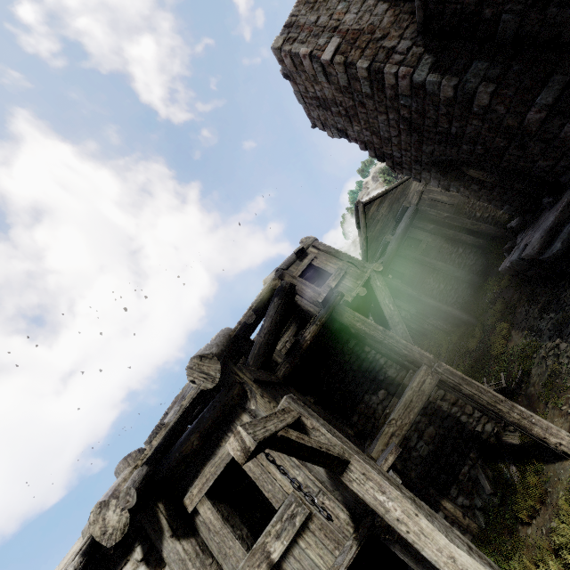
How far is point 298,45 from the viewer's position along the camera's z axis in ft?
30.2

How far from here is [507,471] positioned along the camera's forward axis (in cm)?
655

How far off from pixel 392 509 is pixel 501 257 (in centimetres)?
1550

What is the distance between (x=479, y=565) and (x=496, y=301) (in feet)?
42.4

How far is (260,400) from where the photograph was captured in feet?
15.3

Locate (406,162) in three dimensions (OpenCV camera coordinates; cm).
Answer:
(510, -514, 1195)

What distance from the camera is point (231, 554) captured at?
401 centimetres

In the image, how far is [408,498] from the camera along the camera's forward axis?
2.72 meters

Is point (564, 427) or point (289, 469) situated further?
point (564, 427)

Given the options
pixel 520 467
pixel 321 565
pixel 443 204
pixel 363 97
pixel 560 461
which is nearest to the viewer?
pixel 321 565

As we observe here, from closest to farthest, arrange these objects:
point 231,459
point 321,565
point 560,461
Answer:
point 321,565 → point 231,459 → point 560,461

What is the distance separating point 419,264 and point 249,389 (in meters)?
15.4

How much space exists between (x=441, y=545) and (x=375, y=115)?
1134 centimetres

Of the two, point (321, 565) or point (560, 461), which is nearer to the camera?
point (321, 565)

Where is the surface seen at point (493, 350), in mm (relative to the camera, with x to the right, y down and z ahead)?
(7872, 2467, 10742)

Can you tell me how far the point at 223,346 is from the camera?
5555 millimetres

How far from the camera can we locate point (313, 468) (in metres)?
4.06

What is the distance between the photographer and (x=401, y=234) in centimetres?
1593

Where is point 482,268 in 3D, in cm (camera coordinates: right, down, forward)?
(1111, -93, 1605)

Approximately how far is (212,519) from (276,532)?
1.04 m

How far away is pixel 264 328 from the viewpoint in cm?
760

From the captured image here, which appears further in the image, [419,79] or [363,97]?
[363,97]

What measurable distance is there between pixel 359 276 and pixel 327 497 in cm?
716
